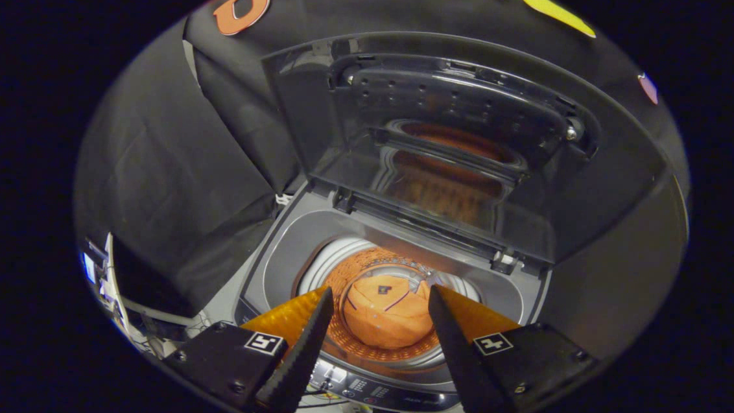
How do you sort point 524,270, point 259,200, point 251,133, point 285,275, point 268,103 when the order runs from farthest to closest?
point 259,200
point 251,133
point 268,103
point 285,275
point 524,270

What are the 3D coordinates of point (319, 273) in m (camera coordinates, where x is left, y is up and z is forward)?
(0.069, -0.111, 0.281)

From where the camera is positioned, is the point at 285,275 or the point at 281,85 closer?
the point at 281,85

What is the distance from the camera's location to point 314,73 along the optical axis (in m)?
0.135

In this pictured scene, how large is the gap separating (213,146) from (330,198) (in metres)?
0.706

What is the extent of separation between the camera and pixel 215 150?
629 millimetres

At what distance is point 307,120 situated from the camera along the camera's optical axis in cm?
18.7

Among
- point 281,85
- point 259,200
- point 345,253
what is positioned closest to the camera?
point 281,85

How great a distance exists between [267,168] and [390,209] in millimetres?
774

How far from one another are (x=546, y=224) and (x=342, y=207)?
0.756ft

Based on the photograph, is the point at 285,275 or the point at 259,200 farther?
the point at 259,200

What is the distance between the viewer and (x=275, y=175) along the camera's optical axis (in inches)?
34.43

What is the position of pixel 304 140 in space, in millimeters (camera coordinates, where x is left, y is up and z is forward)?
(70, 83, 213)

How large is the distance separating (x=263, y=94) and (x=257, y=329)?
0.744 metres

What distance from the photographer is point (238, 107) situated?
1.886 ft

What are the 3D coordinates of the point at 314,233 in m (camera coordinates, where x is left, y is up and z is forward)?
(0.075, -0.044, 0.286)

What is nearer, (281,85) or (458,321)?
(458,321)

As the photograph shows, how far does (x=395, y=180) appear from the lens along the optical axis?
8.11 inches

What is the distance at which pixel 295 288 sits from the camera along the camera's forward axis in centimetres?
26.1

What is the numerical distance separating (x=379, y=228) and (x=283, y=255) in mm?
136

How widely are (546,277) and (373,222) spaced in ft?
0.777

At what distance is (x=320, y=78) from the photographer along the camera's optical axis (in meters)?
0.138

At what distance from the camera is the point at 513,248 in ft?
0.616
